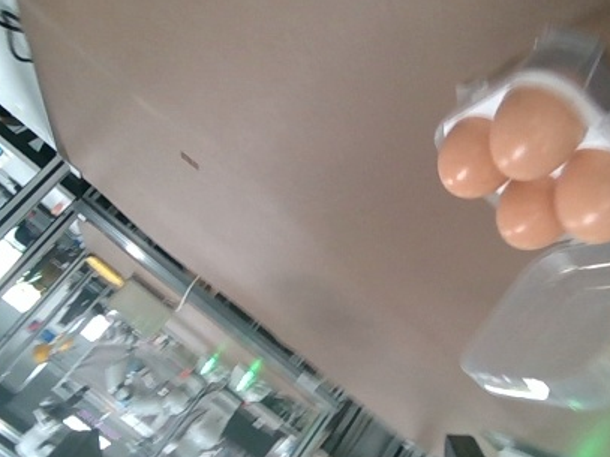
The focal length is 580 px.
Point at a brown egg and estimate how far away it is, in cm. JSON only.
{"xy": [538, 128], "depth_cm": 25.6}
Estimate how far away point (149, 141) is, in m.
0.838
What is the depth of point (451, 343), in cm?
73.2
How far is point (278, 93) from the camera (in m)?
0.487
